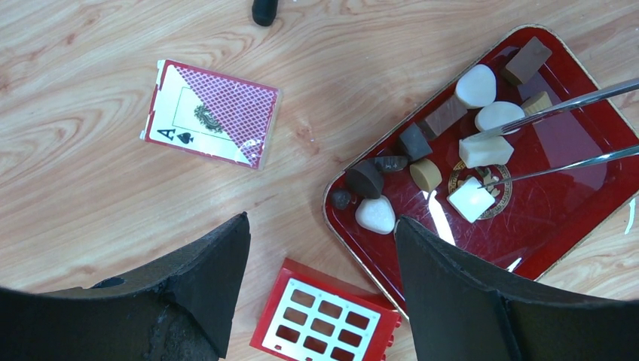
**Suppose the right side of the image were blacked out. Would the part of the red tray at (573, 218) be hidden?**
Yes

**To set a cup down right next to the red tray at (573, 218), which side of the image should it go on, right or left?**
Right

